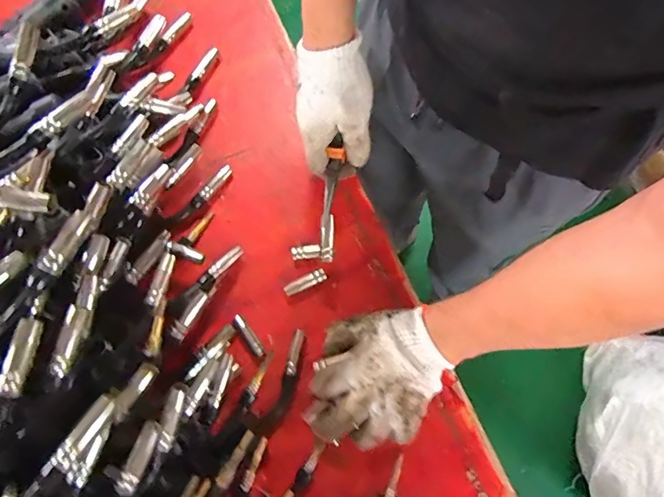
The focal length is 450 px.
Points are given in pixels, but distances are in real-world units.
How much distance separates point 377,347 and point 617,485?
0.82 metres

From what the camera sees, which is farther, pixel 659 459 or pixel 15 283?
pixel 659 459

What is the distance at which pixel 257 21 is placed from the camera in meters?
0.64

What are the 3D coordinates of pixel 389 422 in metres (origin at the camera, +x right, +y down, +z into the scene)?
(0.060, 0.180, 0.467)

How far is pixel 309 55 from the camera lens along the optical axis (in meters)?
0.43

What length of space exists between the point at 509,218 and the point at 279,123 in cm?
32.6

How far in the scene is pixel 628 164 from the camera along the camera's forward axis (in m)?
0.42

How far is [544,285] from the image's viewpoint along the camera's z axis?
0.35m

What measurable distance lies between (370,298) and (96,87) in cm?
37.1

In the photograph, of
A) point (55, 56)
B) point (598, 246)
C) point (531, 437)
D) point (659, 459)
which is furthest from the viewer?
point (531, 437)

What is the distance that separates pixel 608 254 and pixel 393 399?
0.25 metres

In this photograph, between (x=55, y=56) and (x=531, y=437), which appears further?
(x=531, y=437)

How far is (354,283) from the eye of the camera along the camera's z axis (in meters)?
0.55

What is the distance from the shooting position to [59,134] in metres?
0.42

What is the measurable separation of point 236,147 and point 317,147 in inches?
6.72

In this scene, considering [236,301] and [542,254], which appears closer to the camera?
[542,254]

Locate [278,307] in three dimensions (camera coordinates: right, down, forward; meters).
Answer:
(-0.065, 0.072, 0.548)

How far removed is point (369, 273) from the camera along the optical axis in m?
0.56

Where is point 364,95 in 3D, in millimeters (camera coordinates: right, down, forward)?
(31, -149, 436)

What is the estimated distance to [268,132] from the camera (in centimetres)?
61.1

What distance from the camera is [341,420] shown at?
0.46 meters

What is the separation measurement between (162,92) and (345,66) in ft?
0.92

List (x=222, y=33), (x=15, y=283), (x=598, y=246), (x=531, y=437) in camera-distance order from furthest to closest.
(x=531, y=437), (x=222, y=33), (x=15, y=283), (x=598, y=246)
